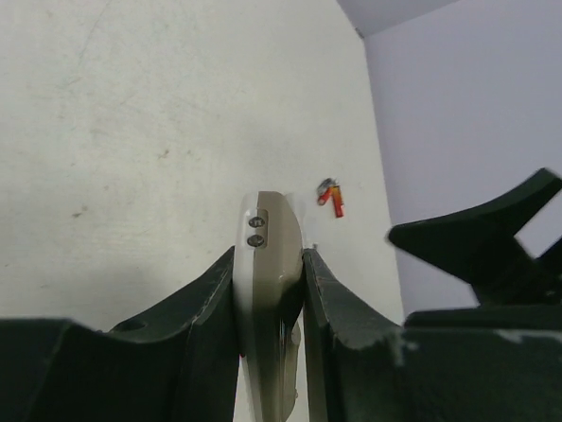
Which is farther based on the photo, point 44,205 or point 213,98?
point 213,98

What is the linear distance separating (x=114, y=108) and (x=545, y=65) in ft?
2.65

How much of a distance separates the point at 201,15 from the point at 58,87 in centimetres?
17.7

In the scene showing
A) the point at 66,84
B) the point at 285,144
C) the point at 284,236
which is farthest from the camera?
the point at 285,144

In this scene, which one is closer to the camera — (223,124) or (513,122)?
(223,124)

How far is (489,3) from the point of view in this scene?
2.541 feet

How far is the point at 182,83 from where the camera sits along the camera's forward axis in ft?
0.98

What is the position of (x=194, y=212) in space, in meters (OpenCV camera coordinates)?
(-0.066, 0.001, 0.285)

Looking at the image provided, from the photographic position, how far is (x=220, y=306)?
0.09 m

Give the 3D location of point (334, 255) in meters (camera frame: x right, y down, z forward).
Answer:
(0.073, 0.061, 0.505)

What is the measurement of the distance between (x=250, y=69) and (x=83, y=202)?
24.8 cm

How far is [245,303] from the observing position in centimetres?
10.7

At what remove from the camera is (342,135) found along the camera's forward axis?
62.4cm

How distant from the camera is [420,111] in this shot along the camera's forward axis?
82.7 cm

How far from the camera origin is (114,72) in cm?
24.3

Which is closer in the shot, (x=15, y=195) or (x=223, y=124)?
(x=15, y=195)

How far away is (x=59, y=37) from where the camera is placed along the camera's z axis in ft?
0.70

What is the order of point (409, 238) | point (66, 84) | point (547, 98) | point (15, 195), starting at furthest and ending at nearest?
1. point (547, 98)
2. point (409, 238)
3. point (66, 84)
4. point (15, 195)

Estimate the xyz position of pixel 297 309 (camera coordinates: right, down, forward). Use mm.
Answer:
(6, 33, 125)

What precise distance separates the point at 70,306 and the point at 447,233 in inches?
9.58

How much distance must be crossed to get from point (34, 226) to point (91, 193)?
0.04 meters

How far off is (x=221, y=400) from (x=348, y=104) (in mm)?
651

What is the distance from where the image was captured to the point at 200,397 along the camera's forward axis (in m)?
0.07
